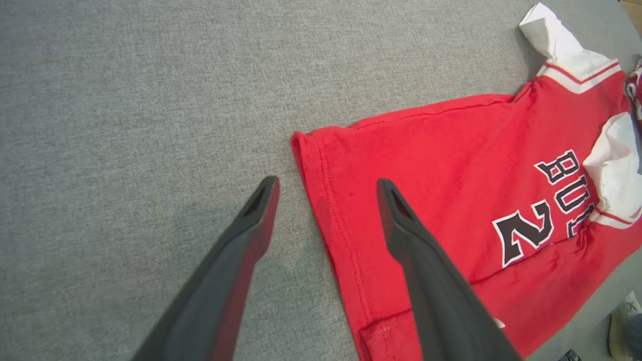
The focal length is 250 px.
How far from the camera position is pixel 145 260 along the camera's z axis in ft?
0.438

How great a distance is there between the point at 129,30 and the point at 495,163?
286 millimetres

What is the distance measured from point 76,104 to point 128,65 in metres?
0.037

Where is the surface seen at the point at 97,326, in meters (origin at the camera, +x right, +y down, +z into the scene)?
(-0.117, 0.080, 0.123)

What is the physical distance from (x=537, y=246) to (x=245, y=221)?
24.5cm

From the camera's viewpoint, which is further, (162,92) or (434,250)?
(162,92)

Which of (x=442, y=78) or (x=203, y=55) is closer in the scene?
(x=203, y=55)

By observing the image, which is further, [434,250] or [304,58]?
[304,58]

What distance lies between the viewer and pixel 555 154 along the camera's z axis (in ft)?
0.730

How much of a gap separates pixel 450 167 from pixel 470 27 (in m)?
0.152

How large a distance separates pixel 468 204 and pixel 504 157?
6.1cm

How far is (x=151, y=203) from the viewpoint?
0.454 ft

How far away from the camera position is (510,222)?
0.196 m

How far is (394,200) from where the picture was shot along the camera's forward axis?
0.093 metres

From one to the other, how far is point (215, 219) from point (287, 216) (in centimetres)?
4.3

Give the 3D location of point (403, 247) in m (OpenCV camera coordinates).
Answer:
(0.028, 0.024, 0.080)

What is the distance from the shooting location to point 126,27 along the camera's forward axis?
0.491 ft

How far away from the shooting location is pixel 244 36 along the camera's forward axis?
0.169 metres

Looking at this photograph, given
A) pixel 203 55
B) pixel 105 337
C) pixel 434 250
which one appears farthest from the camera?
pixel 203 55

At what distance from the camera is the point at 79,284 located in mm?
124

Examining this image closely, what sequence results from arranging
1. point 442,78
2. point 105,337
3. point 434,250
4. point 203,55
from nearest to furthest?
point 434,250
point 105,337
point 203,55
point 442,78

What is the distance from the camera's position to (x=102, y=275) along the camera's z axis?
127 mm

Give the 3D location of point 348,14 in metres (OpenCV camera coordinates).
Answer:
(0.024, -0.130, 0.196)
